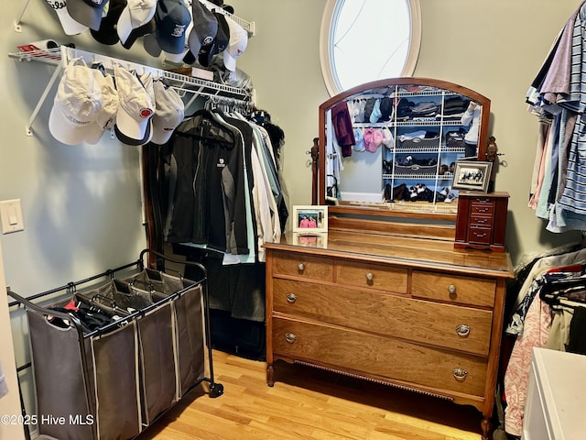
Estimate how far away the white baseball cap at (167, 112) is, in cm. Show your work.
Opposite edges: (160, 80), (158, 145)
True span ≈ 30.1 cm
Span in pixels = √((160 − 158)² + (145 − 80)²) = 65 px
Focal length ≈ 400 px
Distance from the camera = focal length × true span ÷ span in pixels = 400 × 30.1 ÷ 65 = 185.2 cm
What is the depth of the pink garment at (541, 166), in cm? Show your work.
Opposite edges: (546, 123), (534, 210)
True span ≈ 40.7 cm
Span in pixels = √((546 − 534)² + (210 − 123)²) = 88 px
Distance from the camera = focal length × true span ÷ span in pixels = 400 × 40.7 ÷ 88 = 185.0 cm
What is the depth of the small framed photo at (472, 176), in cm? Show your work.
Opposite edges: (453, 173), (490, 177)
True span ≈ 19.5 cm
Span in pixels = √((490 − 453)² + (177 − 173)²) = 37 px
Distance from the camera = focal length × true span ÷ span in pixels = 400 × 19.5 ÷ 37 = 210.8 cm
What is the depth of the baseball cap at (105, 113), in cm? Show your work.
Opposite edges: (100, 70), (91, 144)
True span ≈ 30.2 cm
Span in pixels = √((100 − 91)² + (144 − 70)²) = 75 px
Distance from the camera = focal length × true span ÷ span in pixels = 400 × 30.2 ÷ 75 = 161.1 cm
